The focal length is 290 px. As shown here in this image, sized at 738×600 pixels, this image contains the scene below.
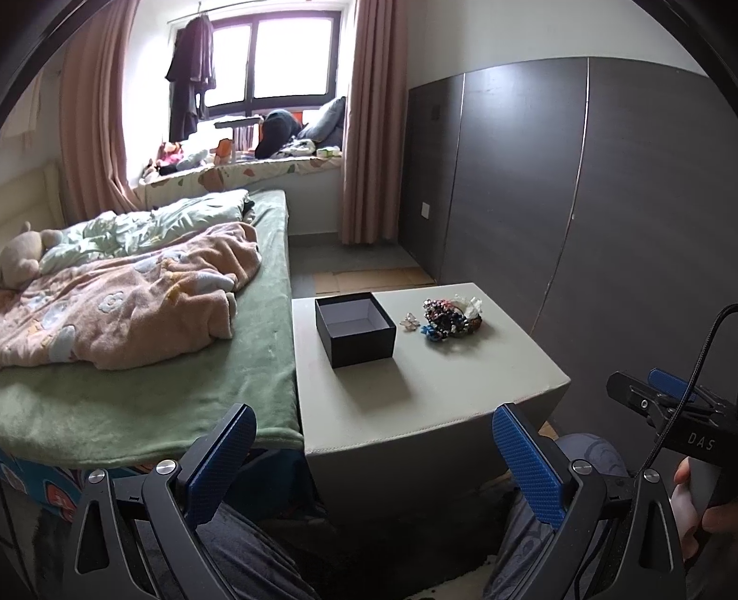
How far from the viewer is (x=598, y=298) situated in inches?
24.60

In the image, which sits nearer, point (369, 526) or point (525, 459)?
point (525, 459)

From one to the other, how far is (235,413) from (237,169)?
1.964m

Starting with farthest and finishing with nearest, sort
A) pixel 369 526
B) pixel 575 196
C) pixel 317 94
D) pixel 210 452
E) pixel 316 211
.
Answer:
pixel 317 94, pixel 316 211, pixel 575 196, pixel 369 526, pixel 210 452

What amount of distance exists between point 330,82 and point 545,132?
2.306 m

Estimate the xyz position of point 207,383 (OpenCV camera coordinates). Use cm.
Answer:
(-24.5, 12.3, 37.7)

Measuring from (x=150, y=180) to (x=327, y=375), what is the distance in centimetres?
212.5

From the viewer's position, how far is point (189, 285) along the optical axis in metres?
0.451

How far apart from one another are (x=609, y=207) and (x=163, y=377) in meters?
1.060

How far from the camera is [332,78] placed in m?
2.147

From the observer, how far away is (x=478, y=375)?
0.419 metres

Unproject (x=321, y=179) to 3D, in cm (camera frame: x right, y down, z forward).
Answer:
(-32.3, -81.4, 182.3)

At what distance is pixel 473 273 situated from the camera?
1263 mm

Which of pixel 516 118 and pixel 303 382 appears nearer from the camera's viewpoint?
pixel 303 382

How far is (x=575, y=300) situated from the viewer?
709mm

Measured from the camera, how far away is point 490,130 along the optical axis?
0.974 metres

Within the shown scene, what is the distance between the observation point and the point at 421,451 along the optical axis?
0.349m

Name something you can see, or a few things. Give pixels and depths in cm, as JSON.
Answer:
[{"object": "green cover", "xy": [135, 394], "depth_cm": 33.2}, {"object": "pale grey low table", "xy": [416, 394], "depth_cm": 38.5}, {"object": "pink blanket", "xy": [125, 299], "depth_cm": 42.6}, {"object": "dark panelled wall", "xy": [582, 206], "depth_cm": 64.0}]
